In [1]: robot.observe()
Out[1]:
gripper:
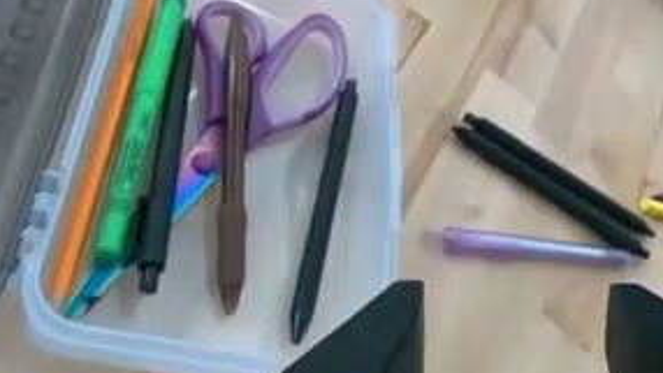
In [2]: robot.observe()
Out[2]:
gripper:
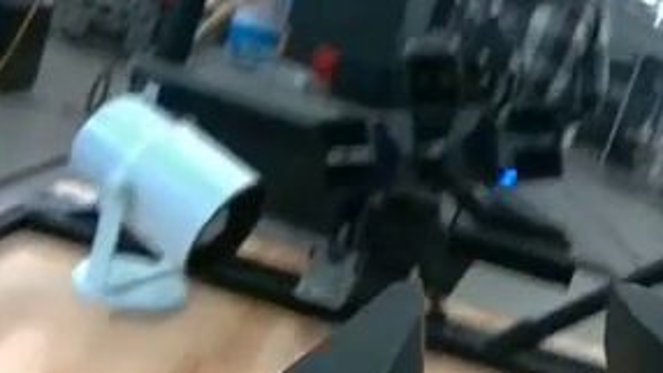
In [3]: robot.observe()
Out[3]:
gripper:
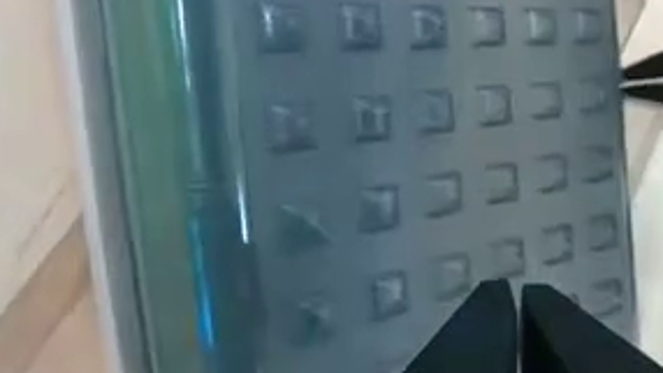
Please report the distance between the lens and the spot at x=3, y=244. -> 16.2 centimeters.
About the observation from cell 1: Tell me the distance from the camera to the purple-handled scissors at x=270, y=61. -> 37.8 centimeters.
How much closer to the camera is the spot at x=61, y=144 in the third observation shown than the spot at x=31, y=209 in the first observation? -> 11.3 centimeters.
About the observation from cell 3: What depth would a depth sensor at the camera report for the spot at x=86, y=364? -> 17.0 centimeters.
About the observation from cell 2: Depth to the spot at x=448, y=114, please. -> 55.9 centimeters.
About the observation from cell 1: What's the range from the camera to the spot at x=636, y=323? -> 8.7 centimeters.
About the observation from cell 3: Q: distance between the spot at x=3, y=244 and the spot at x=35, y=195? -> 1.1 centimeters.
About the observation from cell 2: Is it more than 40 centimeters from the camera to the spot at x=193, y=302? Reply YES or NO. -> YES.
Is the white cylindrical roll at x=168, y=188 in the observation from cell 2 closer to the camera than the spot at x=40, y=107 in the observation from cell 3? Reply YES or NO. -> NO.
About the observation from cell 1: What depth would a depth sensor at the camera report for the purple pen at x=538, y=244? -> 40.8 centimeters.
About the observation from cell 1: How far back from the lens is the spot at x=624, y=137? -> 50.4 centimeters.
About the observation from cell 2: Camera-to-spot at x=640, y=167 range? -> 404.8 centimeters.
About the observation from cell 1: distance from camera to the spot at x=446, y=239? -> 38.9 centimeters.
